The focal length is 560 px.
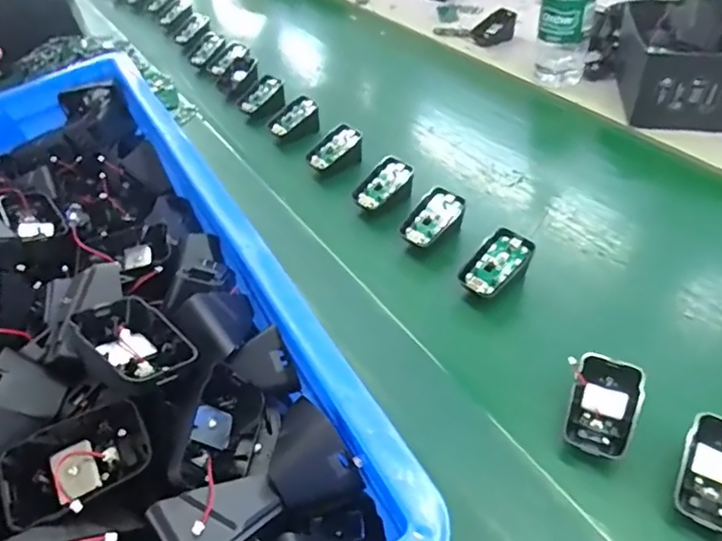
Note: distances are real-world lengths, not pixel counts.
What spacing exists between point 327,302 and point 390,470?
0.961ft

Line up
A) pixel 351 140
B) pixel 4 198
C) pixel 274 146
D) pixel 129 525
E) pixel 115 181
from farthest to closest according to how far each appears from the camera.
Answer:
pixel 274 146 > pixel 351 140 > pixel 115 181 > pixel 4 198 > pixel 129 525

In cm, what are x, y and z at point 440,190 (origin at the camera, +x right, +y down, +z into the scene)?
(8.2, -8.3, 58.2)

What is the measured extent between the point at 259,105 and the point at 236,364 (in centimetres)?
56.1

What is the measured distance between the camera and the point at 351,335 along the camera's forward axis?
1.711 ft

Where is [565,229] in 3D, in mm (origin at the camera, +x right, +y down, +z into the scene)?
(210, -42, 578)

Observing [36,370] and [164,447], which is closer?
[164,447]

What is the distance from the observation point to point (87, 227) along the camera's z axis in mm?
566

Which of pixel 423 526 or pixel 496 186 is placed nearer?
pixel 423 526

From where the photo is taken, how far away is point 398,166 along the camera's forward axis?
0.628m

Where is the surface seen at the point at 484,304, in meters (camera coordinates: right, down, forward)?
(0.117, 0.032, 0.532)

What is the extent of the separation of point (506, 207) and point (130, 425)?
443 mm

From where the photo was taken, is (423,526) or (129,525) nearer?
(423,526)

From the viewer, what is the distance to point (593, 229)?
1.880 feet

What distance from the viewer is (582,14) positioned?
28.04 inches

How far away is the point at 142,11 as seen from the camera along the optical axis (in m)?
1.214

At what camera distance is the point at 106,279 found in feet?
1.149

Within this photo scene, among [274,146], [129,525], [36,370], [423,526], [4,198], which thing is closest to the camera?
[423,526]

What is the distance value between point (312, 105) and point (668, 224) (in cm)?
49.0

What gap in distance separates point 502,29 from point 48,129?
67.3 centimetres

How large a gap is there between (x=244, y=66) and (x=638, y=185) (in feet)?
1.955

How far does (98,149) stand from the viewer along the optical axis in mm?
619

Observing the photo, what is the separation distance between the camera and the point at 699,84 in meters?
0.637
